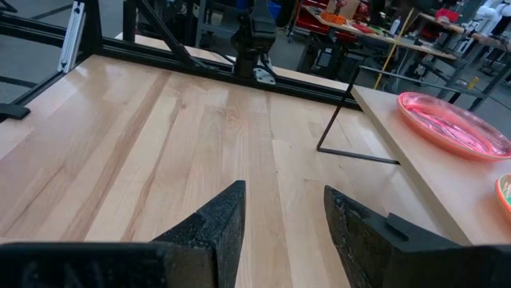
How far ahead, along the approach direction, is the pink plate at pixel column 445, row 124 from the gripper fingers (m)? 0.260 metres
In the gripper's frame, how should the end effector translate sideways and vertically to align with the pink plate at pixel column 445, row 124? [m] 0.264 metres to the right / 0.047 metres down
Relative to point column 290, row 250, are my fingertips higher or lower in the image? higher
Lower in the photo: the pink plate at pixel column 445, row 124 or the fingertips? the fingertips
